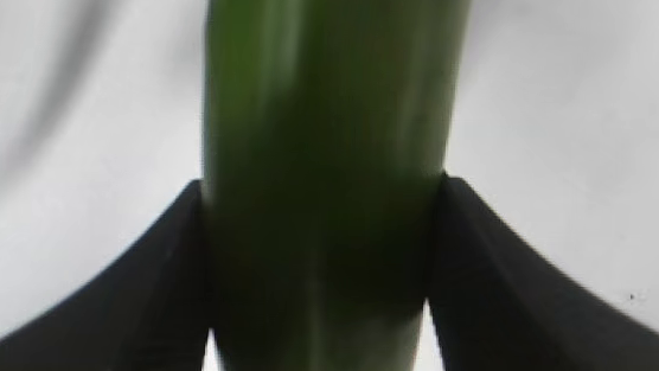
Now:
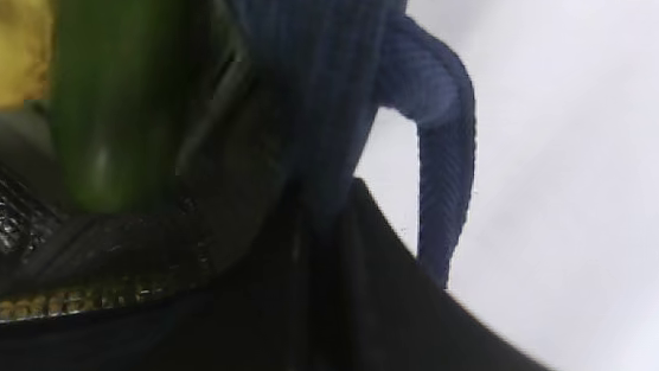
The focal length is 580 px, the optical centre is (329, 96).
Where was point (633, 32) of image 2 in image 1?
out of view
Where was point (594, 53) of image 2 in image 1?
out of view
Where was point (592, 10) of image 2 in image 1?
out of view
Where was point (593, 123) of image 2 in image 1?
out of view
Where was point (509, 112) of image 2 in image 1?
out of view
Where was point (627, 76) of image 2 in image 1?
out of view
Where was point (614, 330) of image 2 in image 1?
out of view
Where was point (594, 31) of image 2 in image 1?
out of view
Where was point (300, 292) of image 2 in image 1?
on the gripper
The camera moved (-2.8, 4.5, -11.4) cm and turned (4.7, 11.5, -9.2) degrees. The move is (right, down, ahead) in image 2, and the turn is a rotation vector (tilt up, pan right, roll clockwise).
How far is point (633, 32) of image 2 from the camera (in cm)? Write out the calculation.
In image 1: out of view, so can't triangulate
Estimated depth ≈ 33.9 cm
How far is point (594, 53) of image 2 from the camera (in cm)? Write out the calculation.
In image 1: out of view, so can't triangulate
Estimated depth ≈ 33.6 cm
